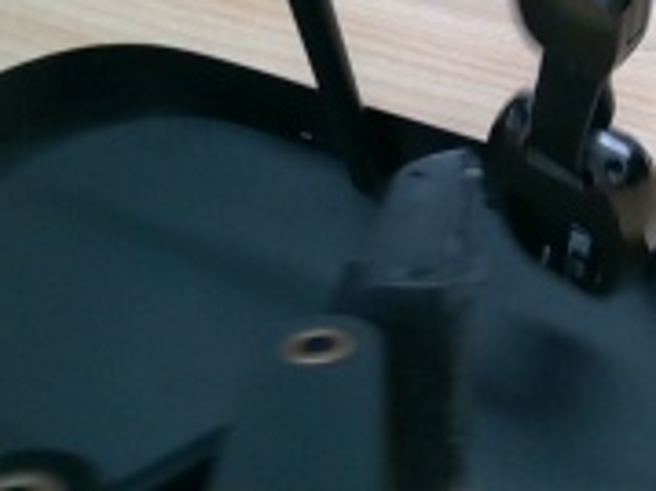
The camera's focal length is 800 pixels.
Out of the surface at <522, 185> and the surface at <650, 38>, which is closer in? the surface at <522, 185>
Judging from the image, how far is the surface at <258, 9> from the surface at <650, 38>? about 17.6cm
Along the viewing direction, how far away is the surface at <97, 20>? about 38.3cm
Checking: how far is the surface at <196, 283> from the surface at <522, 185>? about 12.9cm
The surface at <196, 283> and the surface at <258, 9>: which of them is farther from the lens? the surface at <258, 9>
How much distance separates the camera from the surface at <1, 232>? about 31.9cm
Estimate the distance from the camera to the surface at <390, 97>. about 32.3cm
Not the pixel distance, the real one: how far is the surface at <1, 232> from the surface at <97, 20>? about 11.7cm
